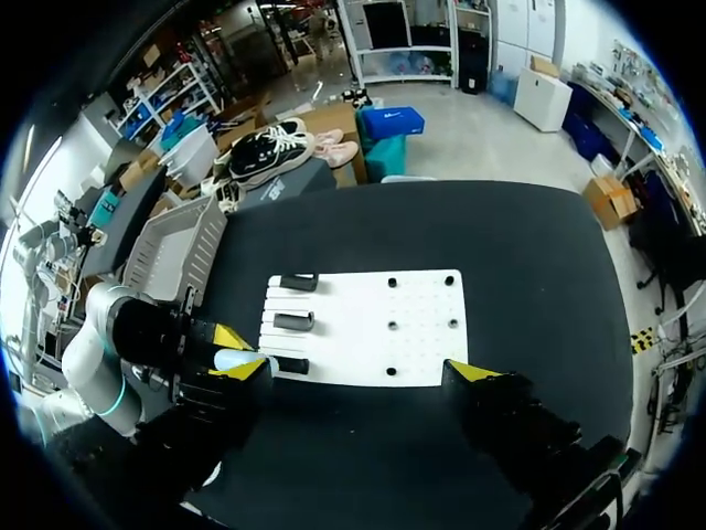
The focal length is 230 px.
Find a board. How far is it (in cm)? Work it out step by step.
Location: (375, 326)
Edge pixels: (361, 272), (364, 385)
Size in the image = √((364 − 361)² + (385 − 272)²) = 113 px
True size ≈ 15.8 cm
Depth = focal length × true size ÷ size in the image = 230 × 15.8 ÷ 113 = 32.2 cm
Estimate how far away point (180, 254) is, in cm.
47.5
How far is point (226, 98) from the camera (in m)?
2.20
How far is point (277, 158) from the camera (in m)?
0.63
